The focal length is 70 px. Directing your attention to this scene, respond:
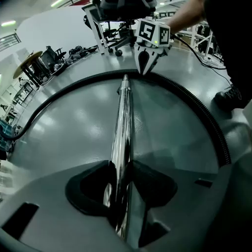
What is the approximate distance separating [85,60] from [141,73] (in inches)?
50.08

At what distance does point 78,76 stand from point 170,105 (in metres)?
0.722

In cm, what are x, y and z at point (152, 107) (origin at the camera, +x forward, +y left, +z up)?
(22.6, -8.5, 5.6)

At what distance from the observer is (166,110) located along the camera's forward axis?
0.710 ft

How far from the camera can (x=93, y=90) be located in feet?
1.078

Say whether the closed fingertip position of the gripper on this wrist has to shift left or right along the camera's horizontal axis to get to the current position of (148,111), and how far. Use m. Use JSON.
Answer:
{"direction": "right", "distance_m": 0.071}

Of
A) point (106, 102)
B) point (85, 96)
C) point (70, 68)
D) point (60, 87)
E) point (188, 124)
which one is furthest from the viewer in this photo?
point (70, 68)

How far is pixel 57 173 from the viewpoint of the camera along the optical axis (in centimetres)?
16.9

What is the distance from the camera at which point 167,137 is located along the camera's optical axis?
0.590 ft

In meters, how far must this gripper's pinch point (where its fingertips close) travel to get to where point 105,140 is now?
0.110

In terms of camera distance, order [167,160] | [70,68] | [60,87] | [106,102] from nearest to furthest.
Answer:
[167,160], [106,102], [60,87], [70,68]

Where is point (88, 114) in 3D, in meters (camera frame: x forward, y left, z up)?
(0.263, 0.144, 0.043)

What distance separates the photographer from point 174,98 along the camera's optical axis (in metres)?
0.233

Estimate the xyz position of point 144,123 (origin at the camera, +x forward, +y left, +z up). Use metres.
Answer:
(0.207, -0.050, 0.008)

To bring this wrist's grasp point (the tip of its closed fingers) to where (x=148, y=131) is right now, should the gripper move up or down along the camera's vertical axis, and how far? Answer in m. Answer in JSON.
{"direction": "up", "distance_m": 0.037}

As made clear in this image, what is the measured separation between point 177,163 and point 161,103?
180mm

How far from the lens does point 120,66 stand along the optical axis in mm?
434

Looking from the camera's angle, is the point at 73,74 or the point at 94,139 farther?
the point at 73,74

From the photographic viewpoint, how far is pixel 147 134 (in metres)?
0.191

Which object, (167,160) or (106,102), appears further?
(106,102)

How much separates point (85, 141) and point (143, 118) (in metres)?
0.192

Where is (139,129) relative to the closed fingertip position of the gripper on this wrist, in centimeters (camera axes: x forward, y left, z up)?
(8.9, -3.8, 4.1)

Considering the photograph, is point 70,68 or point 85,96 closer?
point 85,96

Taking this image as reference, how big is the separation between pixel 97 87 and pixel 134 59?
0.406 m

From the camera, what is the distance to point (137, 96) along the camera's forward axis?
25.7cm

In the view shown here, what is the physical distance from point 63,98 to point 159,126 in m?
0.550

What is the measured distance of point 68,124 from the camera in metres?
0.259
